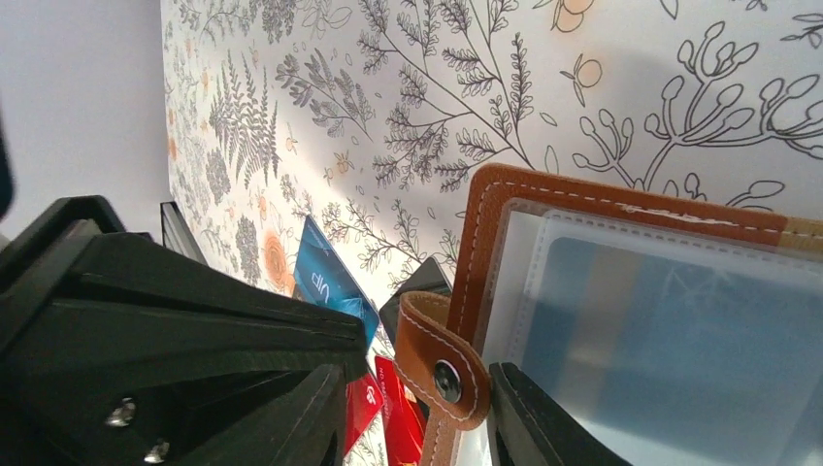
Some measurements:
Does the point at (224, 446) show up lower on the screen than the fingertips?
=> yes
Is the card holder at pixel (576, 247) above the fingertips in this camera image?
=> yes
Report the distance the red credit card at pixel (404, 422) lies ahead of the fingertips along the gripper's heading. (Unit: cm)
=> approx. 7.1 cm
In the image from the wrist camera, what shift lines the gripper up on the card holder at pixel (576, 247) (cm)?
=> right 3.0 cm; up 3.4 cm
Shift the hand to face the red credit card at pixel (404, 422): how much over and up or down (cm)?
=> left 0.8 cm; down 9.5 cm
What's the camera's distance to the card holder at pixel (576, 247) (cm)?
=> approx. 8.3 cm
